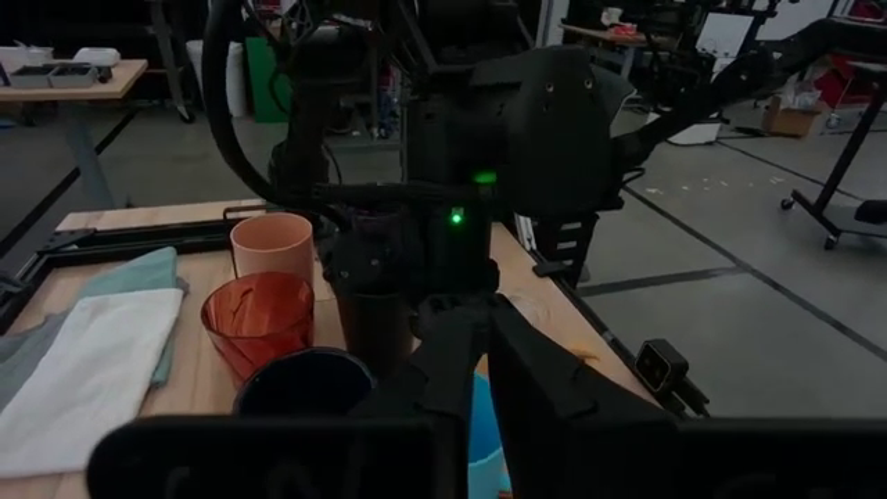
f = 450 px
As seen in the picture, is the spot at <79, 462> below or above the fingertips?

below

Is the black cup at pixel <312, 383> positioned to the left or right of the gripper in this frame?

left

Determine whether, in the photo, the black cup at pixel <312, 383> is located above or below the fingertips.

below

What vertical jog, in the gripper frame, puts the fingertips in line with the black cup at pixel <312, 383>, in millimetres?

down: 171 mm

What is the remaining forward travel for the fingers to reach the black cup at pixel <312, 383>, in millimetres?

214 mm

